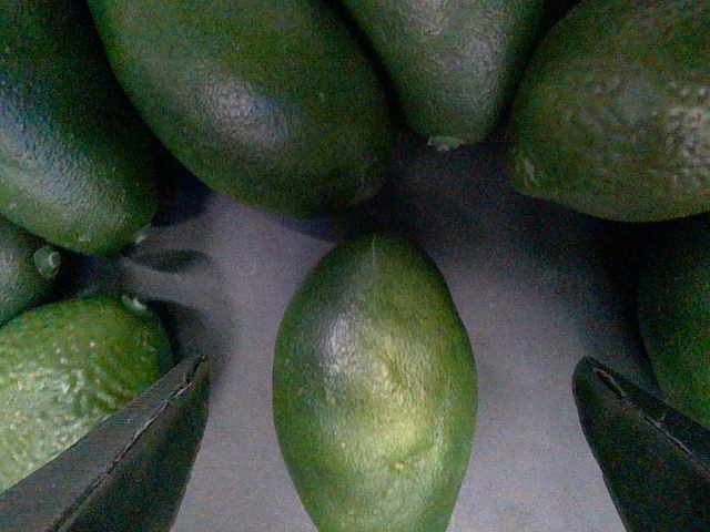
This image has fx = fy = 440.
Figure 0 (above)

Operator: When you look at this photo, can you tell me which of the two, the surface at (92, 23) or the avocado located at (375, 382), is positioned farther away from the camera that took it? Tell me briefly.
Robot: The surface at (92, 23) is more distant.
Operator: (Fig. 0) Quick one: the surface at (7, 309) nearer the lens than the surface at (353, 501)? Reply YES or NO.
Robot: NO
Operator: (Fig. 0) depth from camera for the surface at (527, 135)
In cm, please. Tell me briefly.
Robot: About 11.2 cm.
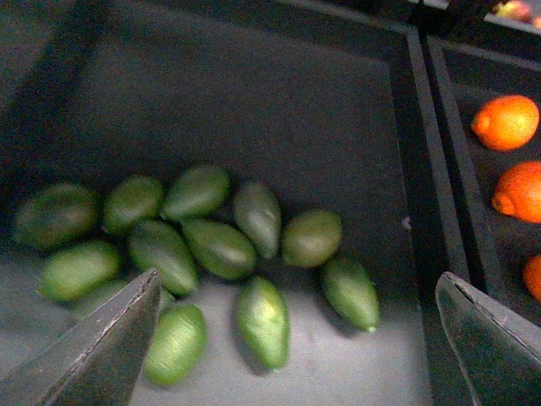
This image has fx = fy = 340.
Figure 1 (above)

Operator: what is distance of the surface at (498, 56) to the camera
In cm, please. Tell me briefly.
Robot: 66.0 cm or so.
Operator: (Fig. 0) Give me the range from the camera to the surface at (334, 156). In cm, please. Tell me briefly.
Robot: Around 11.3 cm.
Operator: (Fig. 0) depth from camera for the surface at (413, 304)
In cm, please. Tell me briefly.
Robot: Estimated at 11.1 cm.
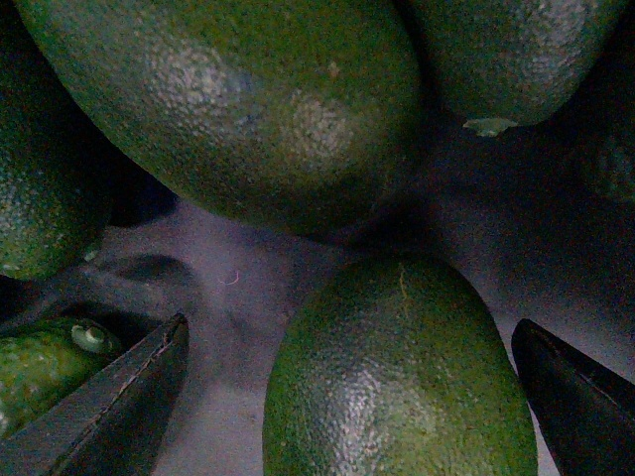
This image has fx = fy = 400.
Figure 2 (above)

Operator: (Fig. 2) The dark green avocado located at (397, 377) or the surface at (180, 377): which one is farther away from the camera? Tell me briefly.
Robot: The surface at (180, 377), I'd say.
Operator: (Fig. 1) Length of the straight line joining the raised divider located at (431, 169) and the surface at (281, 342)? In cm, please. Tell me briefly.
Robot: 32.3 cm
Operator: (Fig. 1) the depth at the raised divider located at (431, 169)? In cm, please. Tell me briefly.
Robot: It's roughly 48.3 cm from the lens.
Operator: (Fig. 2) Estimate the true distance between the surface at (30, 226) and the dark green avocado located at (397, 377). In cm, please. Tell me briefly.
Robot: 7.9 cm
